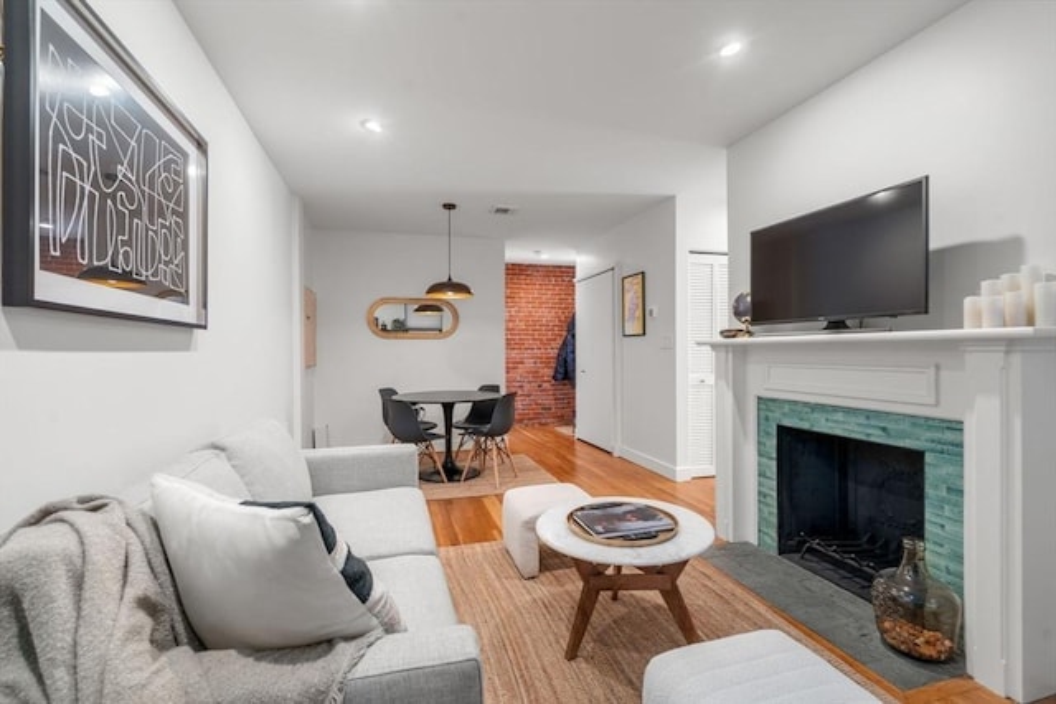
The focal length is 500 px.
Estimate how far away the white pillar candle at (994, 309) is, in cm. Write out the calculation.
Opposite edges: (992, 295), (992, 328)
Physical size: about 11.4 cm
Size in the image = 328 - 295 = 33 px
Depth = focal length * physical size / size in the image = 500 * 11.4 / 33 = 172.7 cm
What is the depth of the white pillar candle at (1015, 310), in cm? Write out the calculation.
Opposite edges: (1013, 290), (1016, 327)
Physical size: about 12.2 cm
Size in the image = sqrt((1016 - 1013)^2 + (327 - 290)^2) = 37 px
Depth = focal length * physical size / size in the image = 500 * 12.2 / 37 = 164.9 cm
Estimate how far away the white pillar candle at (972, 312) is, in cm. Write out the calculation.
Opposite edges: (972, 295), (972, 328)
Physical size: about 12.1 cm
Size in the image = 328 - 295 = 33 px
Depth = focal length * physical size / size in the image = 500 * 12.1 / 33 = 183.3 cm
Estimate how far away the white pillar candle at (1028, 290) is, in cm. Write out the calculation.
Opposite edges: (1031, 264), (1031, 325)
Physical size: about 20.6 cm
Size in the image = 325 - 264 = 61 px
Depth = focal length * physical size / size in the image = 500 * 20.6 / 61 = 168.9 cm
